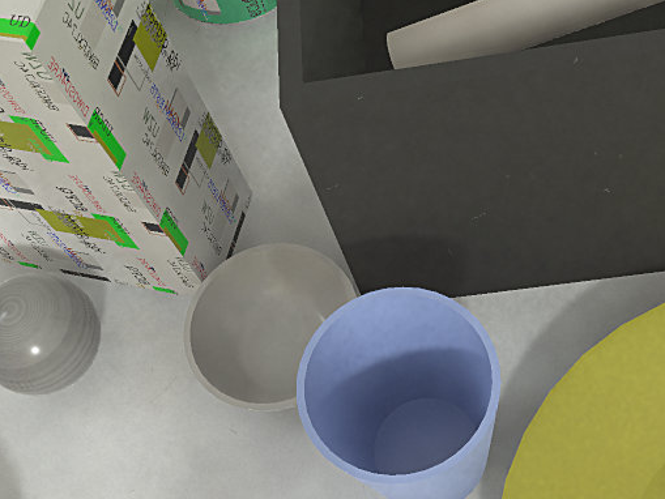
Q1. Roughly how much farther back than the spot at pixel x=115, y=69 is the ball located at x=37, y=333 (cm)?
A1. Approximately 7.6 cm

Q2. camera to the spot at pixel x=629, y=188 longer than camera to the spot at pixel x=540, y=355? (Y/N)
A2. N

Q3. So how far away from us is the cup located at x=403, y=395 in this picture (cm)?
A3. Approximately 47.2 cm

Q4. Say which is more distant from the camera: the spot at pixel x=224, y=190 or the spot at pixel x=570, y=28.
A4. The spot at pixel x=224, y=190

